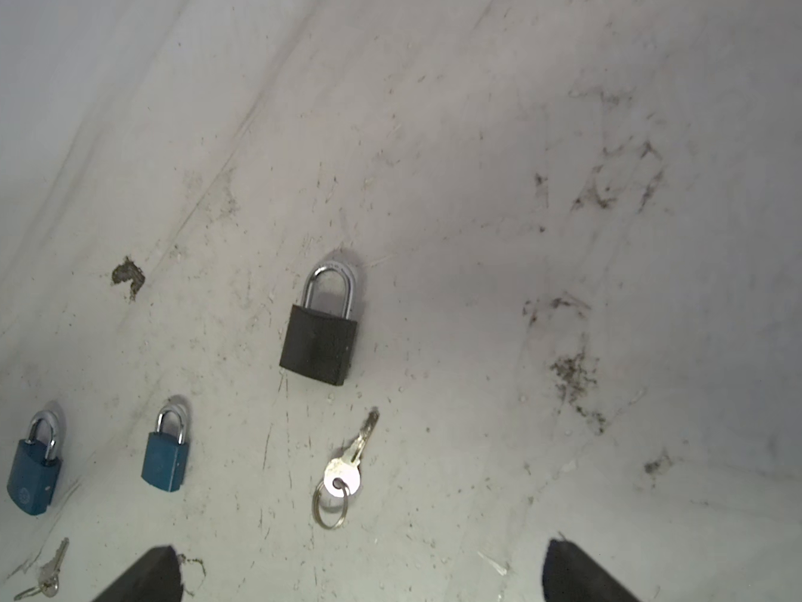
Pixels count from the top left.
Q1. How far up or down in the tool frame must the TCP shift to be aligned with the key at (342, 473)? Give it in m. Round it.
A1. Down by 0.05 m.

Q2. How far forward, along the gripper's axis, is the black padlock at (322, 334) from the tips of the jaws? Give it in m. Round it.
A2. 0.10 m.

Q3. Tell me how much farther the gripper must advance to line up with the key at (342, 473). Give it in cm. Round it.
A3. 8 cm.

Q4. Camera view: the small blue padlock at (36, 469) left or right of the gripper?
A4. Left.

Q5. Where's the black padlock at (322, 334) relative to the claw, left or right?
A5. Left.

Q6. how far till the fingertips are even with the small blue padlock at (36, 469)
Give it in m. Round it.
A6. 0.14 m.

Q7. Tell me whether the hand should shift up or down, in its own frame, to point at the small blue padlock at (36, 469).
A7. Down.

